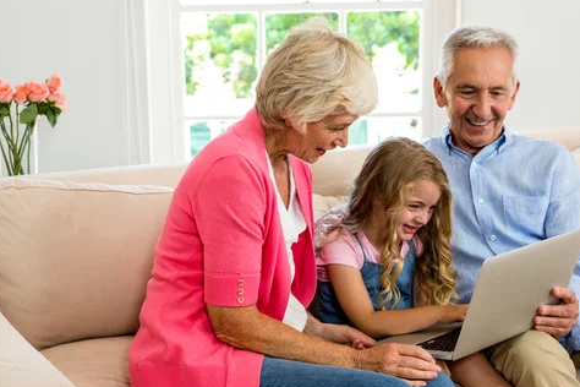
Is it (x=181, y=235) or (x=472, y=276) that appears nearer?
(x=181, y=235)

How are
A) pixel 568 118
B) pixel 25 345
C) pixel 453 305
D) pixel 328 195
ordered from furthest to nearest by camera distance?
pixel 568 118, pixel 328 195, pixel 453 305, pixel 25 345

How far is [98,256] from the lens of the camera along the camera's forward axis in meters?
2.06

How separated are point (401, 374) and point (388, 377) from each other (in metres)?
0.08

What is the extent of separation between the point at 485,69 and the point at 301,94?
2.06 feet

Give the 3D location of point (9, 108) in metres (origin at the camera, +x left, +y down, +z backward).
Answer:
(0.86, -0.26, -2.83)

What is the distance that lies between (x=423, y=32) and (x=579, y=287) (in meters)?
1.71

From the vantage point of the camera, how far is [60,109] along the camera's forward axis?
2905mm

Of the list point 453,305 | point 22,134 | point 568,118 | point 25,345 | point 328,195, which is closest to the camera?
point 25,345

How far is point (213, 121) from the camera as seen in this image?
3586 mm

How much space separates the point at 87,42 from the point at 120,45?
113mm

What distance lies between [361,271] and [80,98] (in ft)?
5.02

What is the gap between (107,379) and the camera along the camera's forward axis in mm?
1899

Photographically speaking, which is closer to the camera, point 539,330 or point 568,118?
point 539,330

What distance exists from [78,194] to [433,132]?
6.31 ft

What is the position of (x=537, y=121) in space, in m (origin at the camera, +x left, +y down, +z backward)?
(-0.99, -0.28, -3.71)

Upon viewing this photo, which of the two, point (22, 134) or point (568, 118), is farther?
point (568, 118)

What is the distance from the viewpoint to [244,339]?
169 cm

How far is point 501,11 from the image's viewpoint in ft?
11.8

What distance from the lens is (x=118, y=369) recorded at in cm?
196

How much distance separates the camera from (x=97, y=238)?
2.07 m

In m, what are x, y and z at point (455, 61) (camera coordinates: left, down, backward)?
(-0.39, -0.31, -2.21)

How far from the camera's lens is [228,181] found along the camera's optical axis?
1657 mm
